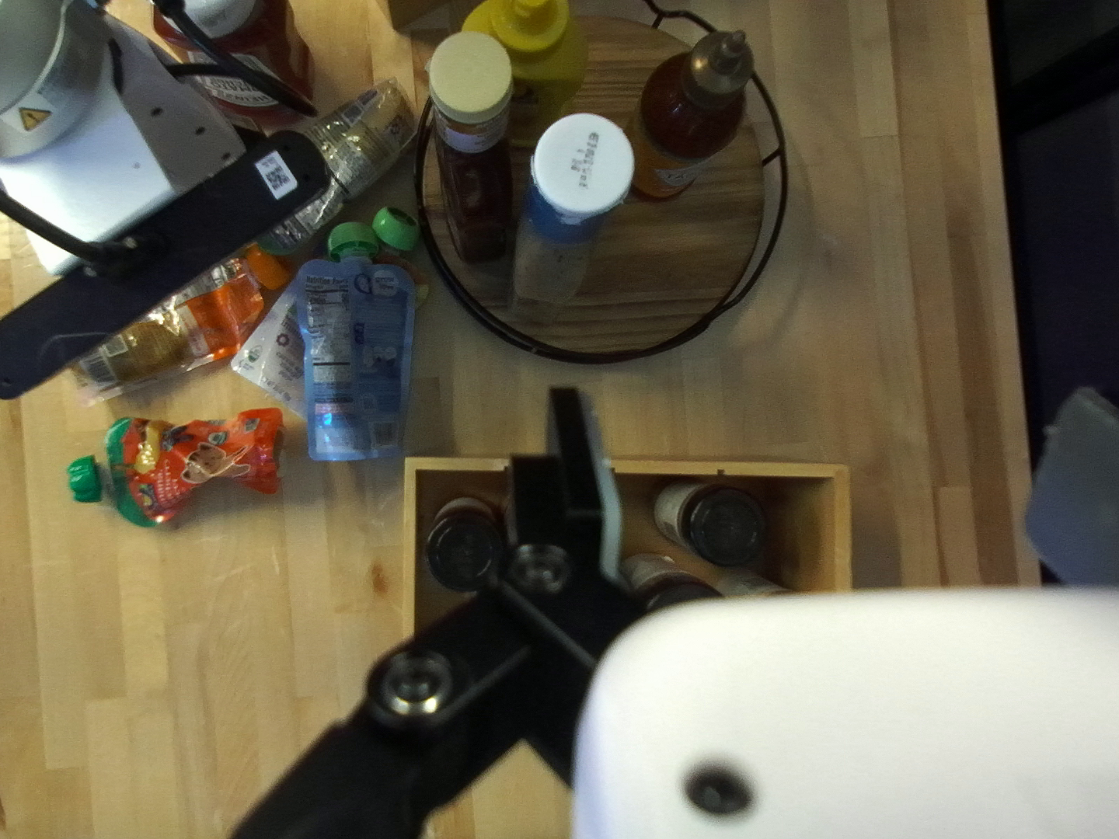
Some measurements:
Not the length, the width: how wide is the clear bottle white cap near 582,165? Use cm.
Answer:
4.3 cm.
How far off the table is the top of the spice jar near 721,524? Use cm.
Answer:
11.9 cm.
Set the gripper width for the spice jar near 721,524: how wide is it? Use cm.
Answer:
4.1 cm.
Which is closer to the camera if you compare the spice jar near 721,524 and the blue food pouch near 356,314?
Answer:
The spice jar.
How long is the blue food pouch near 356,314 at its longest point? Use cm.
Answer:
15.1 cm.
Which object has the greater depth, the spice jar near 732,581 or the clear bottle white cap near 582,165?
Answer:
The spice jar.
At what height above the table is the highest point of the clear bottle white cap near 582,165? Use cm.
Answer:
23.1 cm.
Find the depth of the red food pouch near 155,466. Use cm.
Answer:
52.1 cm.
